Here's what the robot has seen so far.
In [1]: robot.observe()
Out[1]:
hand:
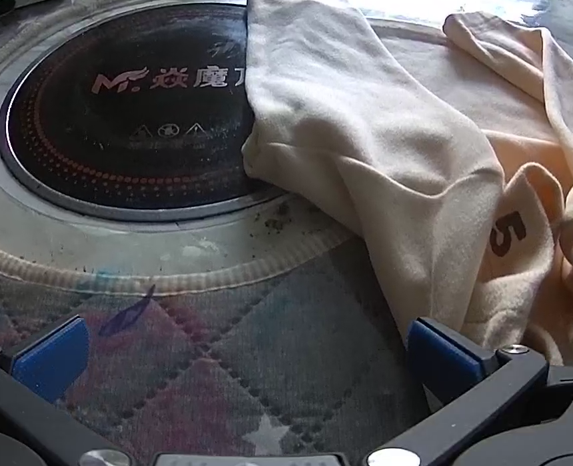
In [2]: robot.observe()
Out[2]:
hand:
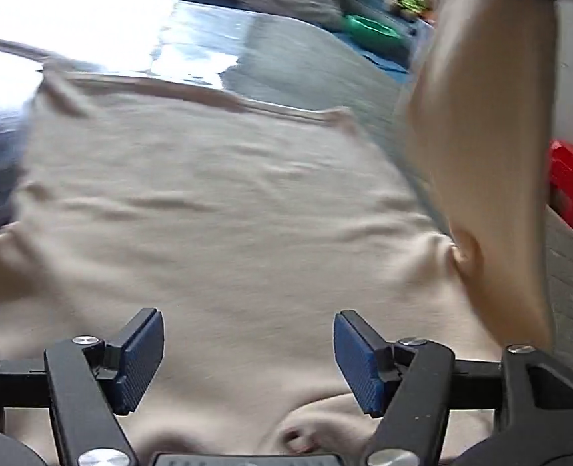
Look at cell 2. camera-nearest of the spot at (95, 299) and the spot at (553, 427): spot at (553, 427)
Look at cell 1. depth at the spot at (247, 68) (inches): 11.9
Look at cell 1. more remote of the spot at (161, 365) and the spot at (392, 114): spot at (392, 114)
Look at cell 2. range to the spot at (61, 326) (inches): 7.1
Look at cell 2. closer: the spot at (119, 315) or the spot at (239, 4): spot at (119, 315)
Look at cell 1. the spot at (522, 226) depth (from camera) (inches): 6.8
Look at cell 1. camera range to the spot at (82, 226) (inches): 8.6
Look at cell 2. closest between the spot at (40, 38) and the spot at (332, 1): spot at (40, 38)
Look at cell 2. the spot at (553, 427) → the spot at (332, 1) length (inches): 102.4
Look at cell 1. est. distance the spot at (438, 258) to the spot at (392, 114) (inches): 3.8
